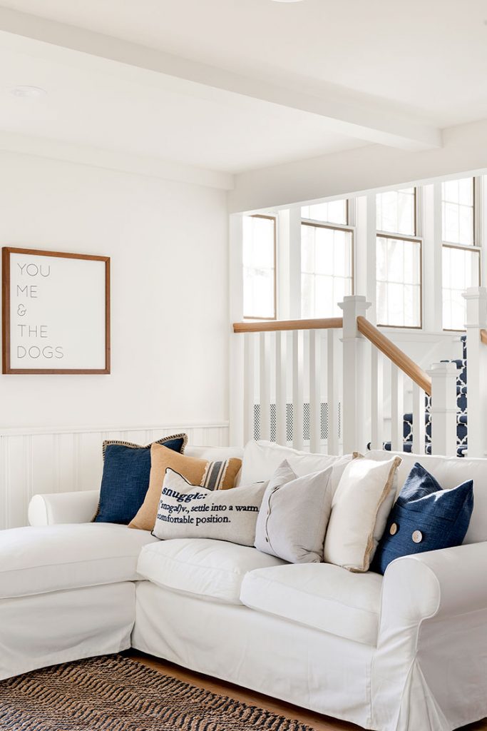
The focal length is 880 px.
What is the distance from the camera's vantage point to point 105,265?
17.3ft

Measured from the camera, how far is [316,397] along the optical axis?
5375mm

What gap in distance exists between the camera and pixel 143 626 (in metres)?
3.74

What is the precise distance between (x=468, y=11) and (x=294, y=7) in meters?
0.64

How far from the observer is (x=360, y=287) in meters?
7.00

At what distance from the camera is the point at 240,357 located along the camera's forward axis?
5945 millimetres

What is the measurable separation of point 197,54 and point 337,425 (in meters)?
2.46

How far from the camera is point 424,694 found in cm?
274

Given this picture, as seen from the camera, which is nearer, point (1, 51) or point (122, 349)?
point (1, 51)

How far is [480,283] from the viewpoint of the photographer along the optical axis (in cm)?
818

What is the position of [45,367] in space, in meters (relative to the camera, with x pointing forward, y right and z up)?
(5.00, -1.13, -0.01)

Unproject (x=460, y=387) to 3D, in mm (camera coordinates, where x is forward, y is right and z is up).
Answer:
(7324, 1813, -182)

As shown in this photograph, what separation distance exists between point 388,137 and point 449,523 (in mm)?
2286

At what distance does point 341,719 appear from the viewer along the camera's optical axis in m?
3.00

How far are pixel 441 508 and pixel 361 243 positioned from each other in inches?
167

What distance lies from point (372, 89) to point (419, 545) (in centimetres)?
219

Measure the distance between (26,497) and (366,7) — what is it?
10.4 feet

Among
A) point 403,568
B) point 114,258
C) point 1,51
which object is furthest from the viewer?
point 114,258

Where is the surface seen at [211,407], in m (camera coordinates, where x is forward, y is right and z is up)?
(5.83, -0.21, -0.28)

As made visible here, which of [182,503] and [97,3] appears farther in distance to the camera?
[182,503]

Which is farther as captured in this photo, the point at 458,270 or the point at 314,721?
the point at 458,270

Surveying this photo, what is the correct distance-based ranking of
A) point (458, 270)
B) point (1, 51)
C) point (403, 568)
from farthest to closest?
point (458, 270) > point (1, 51) > point (403, 568)

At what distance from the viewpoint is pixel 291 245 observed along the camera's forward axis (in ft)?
21.1
